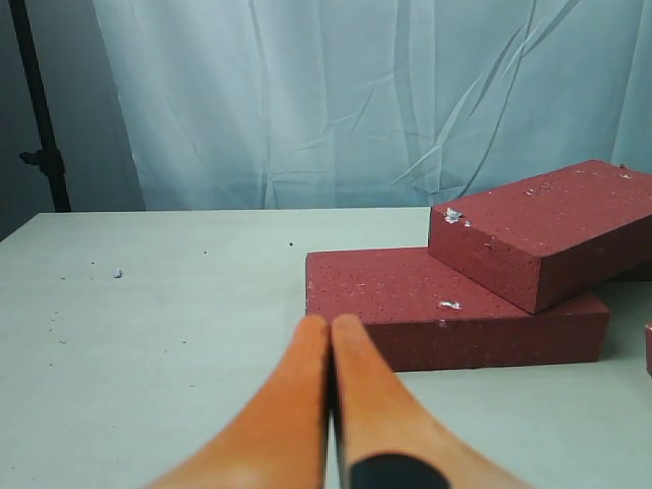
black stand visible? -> Yes
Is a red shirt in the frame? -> No
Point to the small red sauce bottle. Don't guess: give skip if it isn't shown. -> skip
